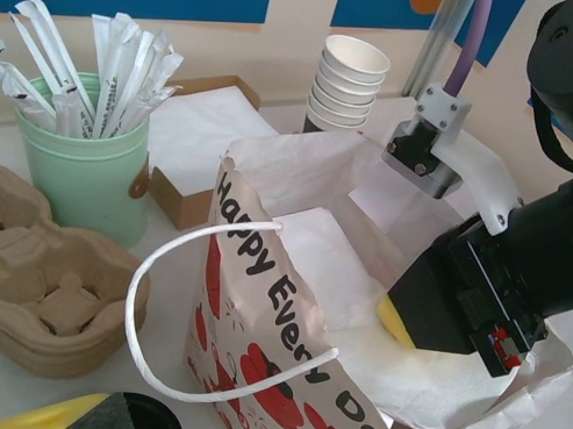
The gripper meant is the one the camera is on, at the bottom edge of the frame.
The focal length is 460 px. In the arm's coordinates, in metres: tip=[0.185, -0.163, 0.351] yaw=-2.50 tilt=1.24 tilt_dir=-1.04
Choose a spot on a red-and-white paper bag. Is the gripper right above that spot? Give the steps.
Red-and-white paper bag: pixel (264, 415)
Spot straight below the gripper: below the image
Offset right in the image ~ 0.007 m
Offset up in the image ~ 0.081 m
Image right, in the arm's axes = (cos(yaw), sin(yaw)) = (cos(-2.50), sin(-2.50)) = (-0.801, -0.598)
Image up, in the arm's axes = (-sin(yaw), cos(yaw)) = (0.598, -0.801)
Move = offset right * image right + offset up * image up = 0.007 * (-0.801, -0.598) + 0.081 * (0.598, -0.801) = (0.043, -0.069) m
Target = tip + move = (0.185, -0.163) + (0.043, -0.069) = (0.228, -0.232) m
Distance to move = sqrt(0.043**2 + (-0.069)**2) = 0.081 m
Lined up (within 0.02 m)? 0.081 >= 0.02, so no
